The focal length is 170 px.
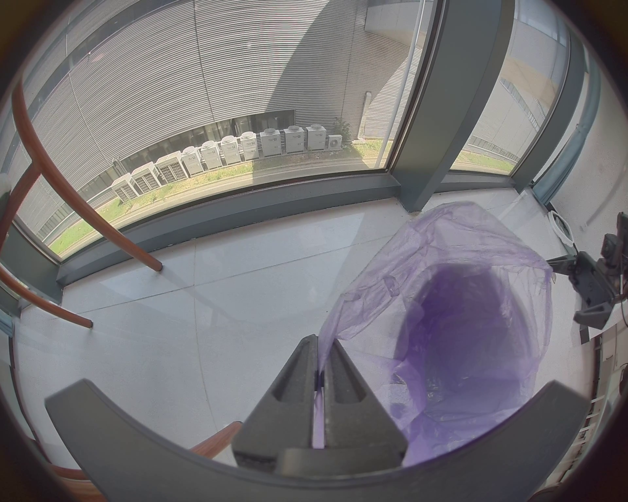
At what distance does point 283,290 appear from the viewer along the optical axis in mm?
362

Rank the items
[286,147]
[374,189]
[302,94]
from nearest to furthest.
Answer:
[302,94]
[286,147]
[374,189]

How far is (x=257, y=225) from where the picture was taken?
0.443 meters

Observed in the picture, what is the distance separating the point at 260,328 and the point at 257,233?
0.236 meters

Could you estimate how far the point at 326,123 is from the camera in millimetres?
355

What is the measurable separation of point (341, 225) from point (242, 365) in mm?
406

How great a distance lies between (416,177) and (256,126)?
0.437m

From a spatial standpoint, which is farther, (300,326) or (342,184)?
(342,184)

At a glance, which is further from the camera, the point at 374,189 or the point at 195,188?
the point at 374,189

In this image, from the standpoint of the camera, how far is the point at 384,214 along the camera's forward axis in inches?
19.50

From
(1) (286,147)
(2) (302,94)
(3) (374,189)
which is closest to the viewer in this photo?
(2) (302,94)

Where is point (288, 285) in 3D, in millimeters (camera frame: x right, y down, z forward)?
(-54, 73, 369)

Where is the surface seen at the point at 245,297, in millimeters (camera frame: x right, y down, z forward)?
(-147, 98, 348)

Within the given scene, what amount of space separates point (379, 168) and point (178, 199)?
2.058 ft

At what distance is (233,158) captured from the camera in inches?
14.26

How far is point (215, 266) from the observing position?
0.377 metres

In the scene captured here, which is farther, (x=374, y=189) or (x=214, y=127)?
(x=374, y=189)

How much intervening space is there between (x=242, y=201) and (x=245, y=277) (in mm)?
202

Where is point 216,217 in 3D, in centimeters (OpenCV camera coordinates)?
(-24.5, -8.7, 39.1)

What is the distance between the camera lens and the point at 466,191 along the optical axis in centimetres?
63.7

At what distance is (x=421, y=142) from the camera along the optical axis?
358 mm

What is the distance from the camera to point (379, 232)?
460 mm

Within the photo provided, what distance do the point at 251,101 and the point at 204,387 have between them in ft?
1.924
